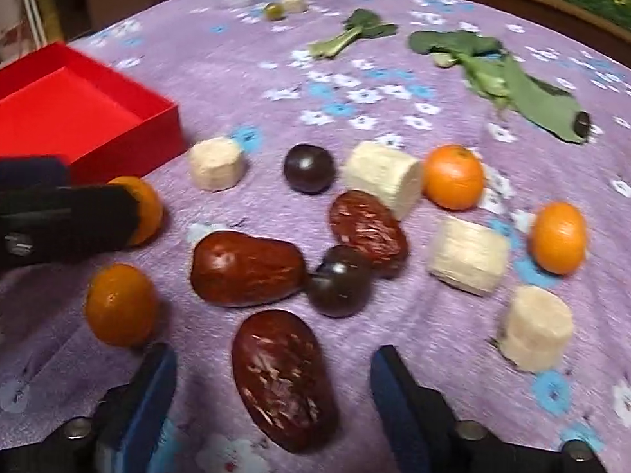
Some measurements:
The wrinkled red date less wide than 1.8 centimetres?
No
